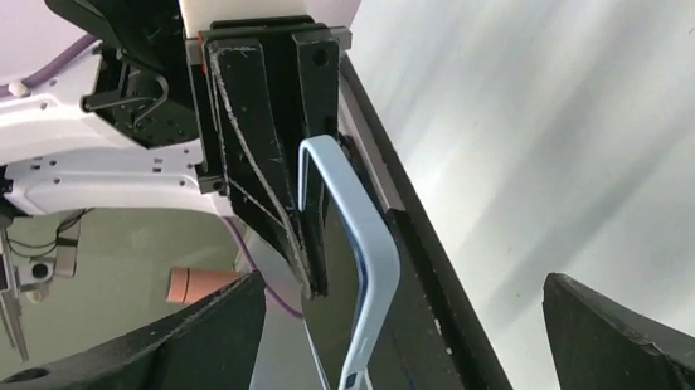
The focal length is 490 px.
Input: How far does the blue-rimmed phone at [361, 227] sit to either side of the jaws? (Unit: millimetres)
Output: left by 15 mm
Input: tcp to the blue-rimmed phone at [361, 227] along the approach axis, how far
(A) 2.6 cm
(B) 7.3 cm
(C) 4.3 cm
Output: A
